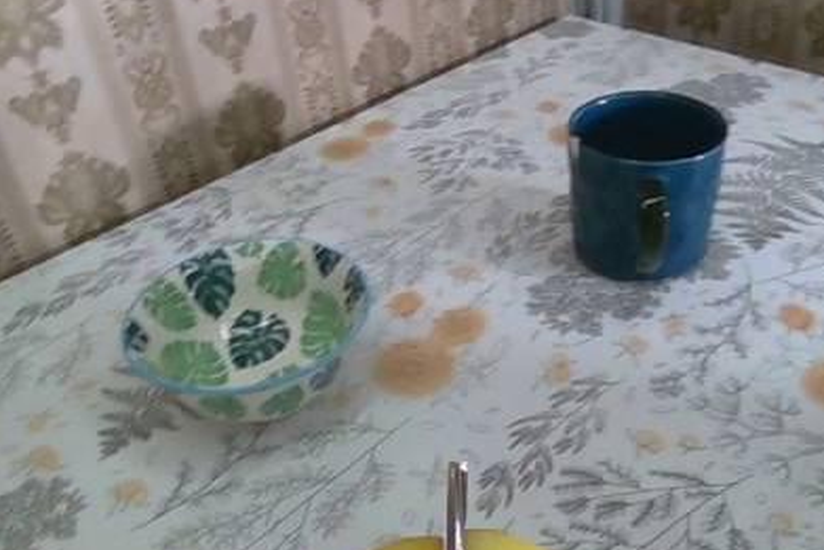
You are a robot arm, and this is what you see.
Q: Horizontally in the image, is the patterned bowl near x=245, y=327 on the left or the right of the blue mug?
A: Left
Q: Is the blue mug under 4.1 centimeters across? (yes/no)
A: No
Q: Should the patterned bowl near x=245, y=327 go down or up in the frame in order to reach the blue mug?
A: Up
